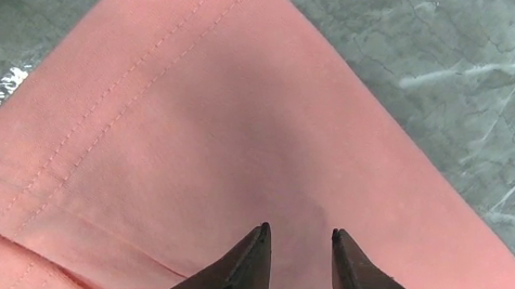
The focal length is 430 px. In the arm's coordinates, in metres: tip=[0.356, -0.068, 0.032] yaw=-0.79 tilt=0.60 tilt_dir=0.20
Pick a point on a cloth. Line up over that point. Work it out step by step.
Cloth: at (194, 116)
Where the gripper would land: (283, 211)
Offset right in the picture ≈ -0.030 m
Offset up in the picture ≈ 0.041 m
Picture right, in the arm's axes = (cos(yaw), sin(yaw)) = (cos(-0.79), sin(-0.79)) = (0.704, -0.710)
Picture up, in the arm's axes = (-sin(yaw), cos(yaw)) = (0.710, 0.704)
Move = offset right · picture right + offset up · picture up = -0.030 · (0.704, -0.710) + 0.041 · (0.710, 0.704) = (0.008, 0.050) m
Target = tip + move = (0.356, -0.068) + (0.008, 0.050) = (0.364, -0.018) m
Length of the move = √(0.008² + 0.050²) = 0.051 m
Lined up before the move (within 0.02 m)? 0.051 ≥ 0.02, so no
